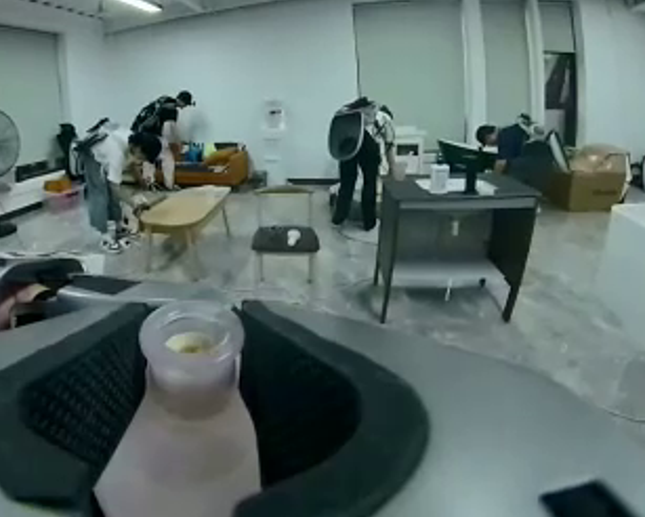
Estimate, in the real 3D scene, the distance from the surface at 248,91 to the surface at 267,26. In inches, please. It comes to 40.8 inches.
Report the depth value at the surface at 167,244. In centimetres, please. That's 271.3 centimetres.
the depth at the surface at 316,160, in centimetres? I'd say 463.4 centimetres.
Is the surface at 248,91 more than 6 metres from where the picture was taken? nope
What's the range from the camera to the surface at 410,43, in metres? I'd say 4.027 metres.
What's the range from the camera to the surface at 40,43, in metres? About 2.481 metres.
